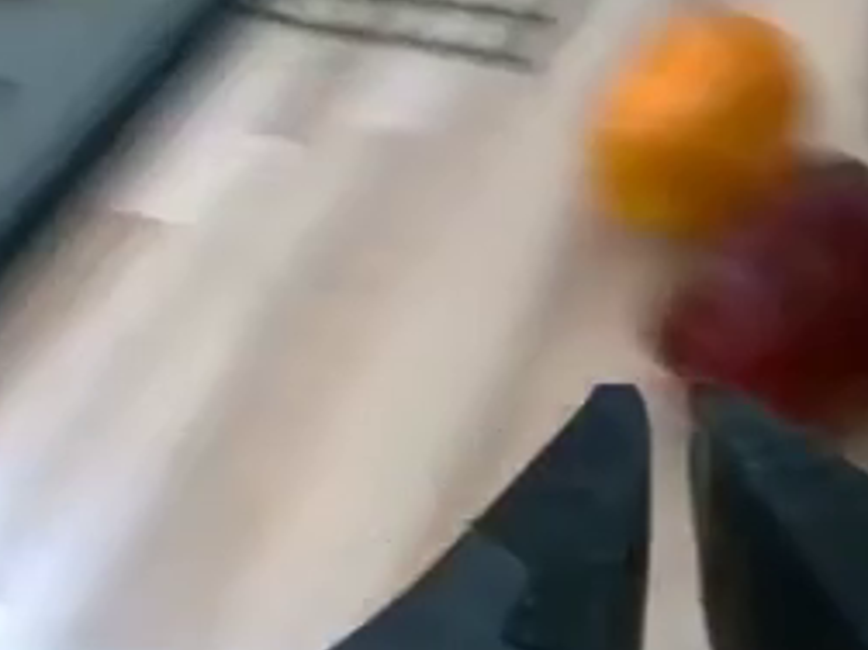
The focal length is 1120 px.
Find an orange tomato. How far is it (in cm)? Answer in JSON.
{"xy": [700, 115], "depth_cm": 36.4}
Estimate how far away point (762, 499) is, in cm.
7.9
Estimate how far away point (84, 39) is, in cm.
228.3
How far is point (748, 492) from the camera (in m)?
0.080
